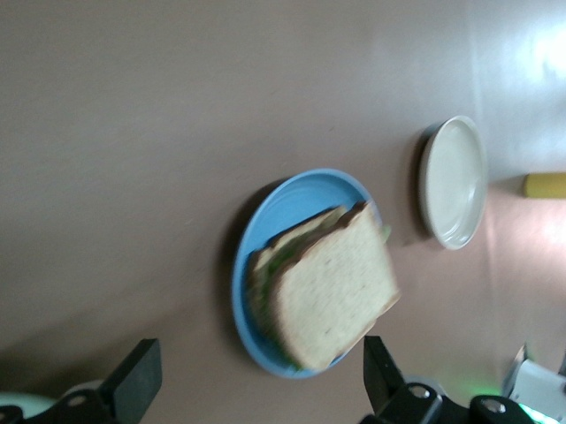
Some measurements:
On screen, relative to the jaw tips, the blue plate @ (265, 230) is higher.
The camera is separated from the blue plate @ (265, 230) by 31.2 cm.
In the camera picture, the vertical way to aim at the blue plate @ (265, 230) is up.
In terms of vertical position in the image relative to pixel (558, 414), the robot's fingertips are further up.
